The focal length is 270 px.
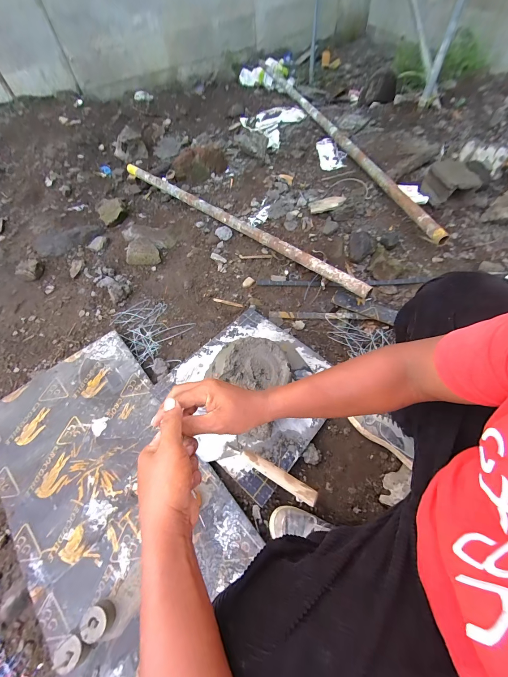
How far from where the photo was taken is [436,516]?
300mm

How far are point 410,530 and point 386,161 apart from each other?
1.849m

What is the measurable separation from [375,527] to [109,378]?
0.762 meters

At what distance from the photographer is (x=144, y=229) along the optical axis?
1164mm

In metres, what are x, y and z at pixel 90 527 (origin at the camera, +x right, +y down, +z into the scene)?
(-0.385, 0.446, 0.627)

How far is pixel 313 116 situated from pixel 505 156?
1.186m

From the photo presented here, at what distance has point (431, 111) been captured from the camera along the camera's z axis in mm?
1964

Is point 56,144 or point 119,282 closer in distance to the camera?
point 119,282

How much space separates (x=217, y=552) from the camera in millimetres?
583

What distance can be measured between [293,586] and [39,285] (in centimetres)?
124.7

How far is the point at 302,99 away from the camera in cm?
184.6

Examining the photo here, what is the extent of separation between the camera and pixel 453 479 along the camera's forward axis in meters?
0.319

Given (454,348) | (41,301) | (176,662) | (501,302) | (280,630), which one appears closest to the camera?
(176,662)

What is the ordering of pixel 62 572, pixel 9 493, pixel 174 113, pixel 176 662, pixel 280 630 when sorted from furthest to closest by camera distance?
pixel 174 113, pixel 9 493, pixel 62 572, pixel 280 630, pixel 176 662

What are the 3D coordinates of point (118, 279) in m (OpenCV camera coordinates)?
(-0.533, -0.234, 1.047)

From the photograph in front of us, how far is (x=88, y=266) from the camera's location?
106.7cm

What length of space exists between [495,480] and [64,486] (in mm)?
852

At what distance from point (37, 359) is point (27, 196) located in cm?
117.1

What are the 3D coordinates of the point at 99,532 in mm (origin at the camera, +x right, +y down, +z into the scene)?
(-361, 453, 622)

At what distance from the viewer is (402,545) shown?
1.103ft

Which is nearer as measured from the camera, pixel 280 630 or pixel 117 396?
pixel 280 630

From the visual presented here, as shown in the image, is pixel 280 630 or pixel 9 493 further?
pixel 9 493

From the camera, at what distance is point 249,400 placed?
14.21 inches
